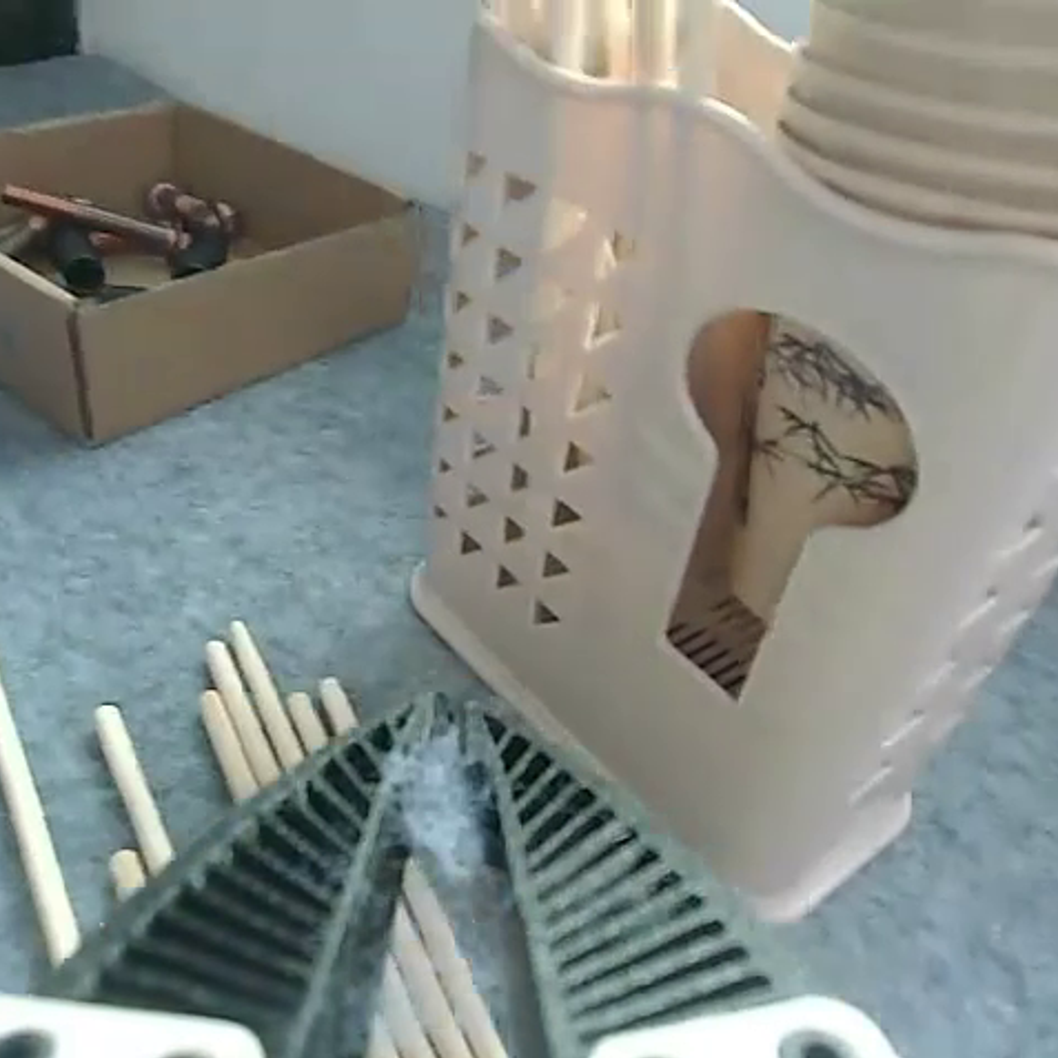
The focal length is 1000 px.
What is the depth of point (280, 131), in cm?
58.0
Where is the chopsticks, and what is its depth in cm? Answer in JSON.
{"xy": [236, 744], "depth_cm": 23.4}
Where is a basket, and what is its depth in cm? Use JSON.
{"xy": [668, 444], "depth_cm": 19.1}
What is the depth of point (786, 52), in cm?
22.0
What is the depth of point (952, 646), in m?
0.180
